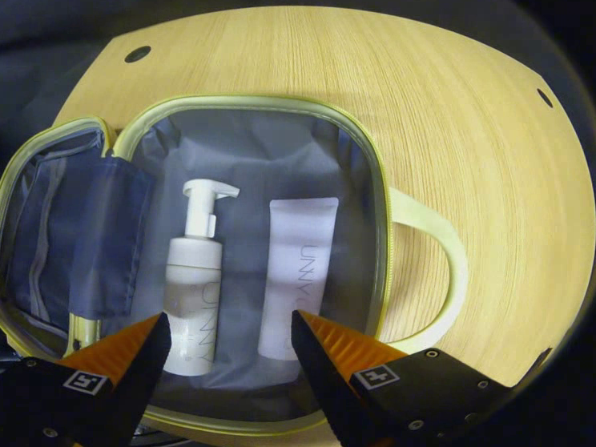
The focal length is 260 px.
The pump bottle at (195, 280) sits 180 millimeters from the camera.
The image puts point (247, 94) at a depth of 202 millimeters.
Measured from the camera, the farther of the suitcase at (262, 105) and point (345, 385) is the suitcase at (262, 105).
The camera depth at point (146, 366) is 87 millimeters.
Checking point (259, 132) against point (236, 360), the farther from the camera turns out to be point (259, 132).
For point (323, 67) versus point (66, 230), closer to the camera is point (66, 230).
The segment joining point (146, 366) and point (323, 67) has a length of 398 millimeters.
